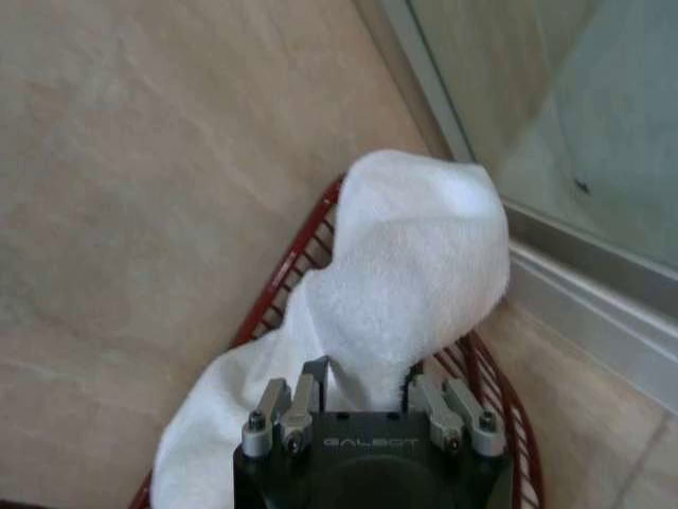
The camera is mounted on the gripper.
> How far into the scene is point <262, 314>, counting from the camera in inches?
14.0 in.
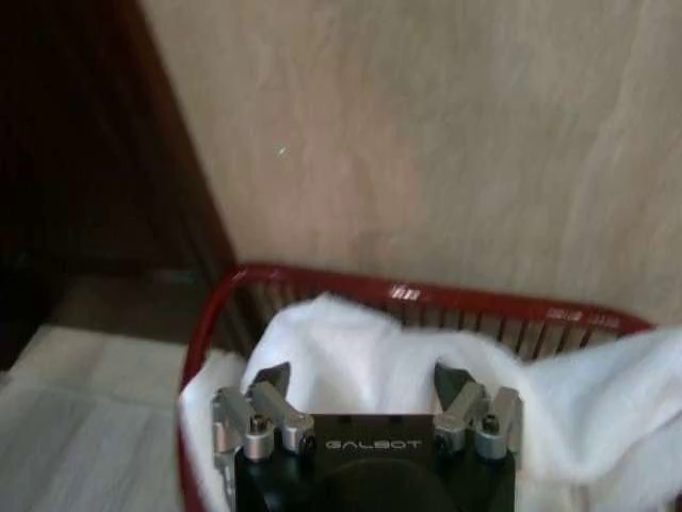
> How far into the scene is point <428, 444>, counting from the camera in inches?
5.1 in.
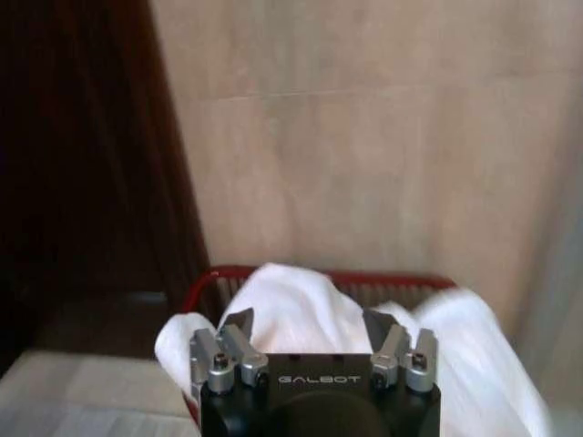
> How far into the scene is point <443, 281>, counting from the camera in inches?
17.4 in.
